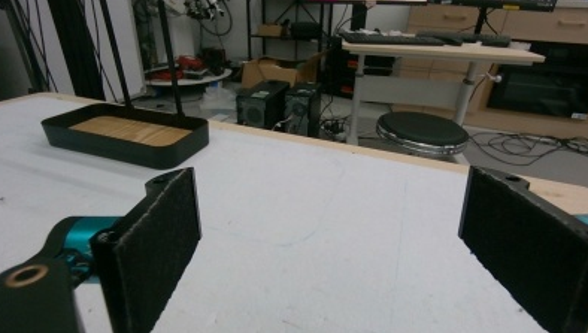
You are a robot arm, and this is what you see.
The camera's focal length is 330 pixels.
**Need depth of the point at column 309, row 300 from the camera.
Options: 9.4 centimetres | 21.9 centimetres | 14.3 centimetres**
21.9 centimetres

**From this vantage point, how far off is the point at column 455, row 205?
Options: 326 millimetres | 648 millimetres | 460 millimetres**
326 millimetres

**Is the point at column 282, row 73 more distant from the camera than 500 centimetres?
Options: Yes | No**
No

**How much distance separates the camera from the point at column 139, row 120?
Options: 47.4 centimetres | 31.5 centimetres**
47.4 centimetres

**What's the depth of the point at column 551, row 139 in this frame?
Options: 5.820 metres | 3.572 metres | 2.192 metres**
2.192 metres

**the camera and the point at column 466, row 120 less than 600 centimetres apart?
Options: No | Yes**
Yes

